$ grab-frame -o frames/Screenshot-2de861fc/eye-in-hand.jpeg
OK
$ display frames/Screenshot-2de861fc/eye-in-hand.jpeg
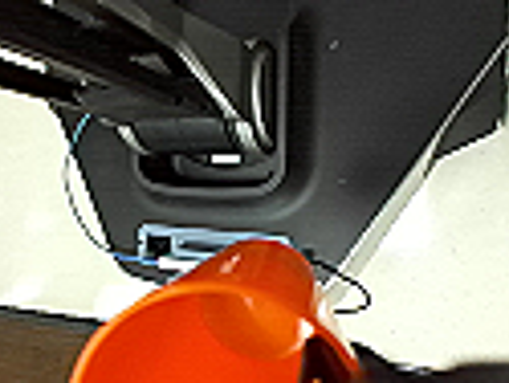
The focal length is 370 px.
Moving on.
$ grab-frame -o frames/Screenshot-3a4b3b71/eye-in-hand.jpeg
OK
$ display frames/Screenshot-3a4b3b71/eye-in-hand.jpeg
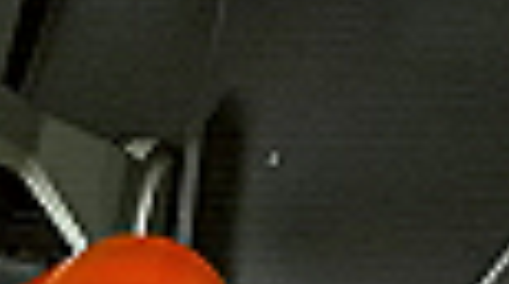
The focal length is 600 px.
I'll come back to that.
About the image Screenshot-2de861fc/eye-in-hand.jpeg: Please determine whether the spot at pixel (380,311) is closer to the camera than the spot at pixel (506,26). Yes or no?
No.
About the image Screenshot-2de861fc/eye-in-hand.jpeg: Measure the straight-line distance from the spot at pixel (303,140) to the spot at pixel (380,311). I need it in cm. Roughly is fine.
About 47 cm, straight-line.
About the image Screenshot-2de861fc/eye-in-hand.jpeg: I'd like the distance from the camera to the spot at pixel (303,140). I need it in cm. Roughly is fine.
42 cm or so.
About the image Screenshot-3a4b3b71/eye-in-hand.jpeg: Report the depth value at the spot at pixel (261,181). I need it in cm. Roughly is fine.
Maybe 42 cm.
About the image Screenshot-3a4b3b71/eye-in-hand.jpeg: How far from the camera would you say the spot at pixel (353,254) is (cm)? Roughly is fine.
Close to 40 cm.
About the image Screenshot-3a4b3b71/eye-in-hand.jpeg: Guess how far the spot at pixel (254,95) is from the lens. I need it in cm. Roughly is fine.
Roughly 45 cm.
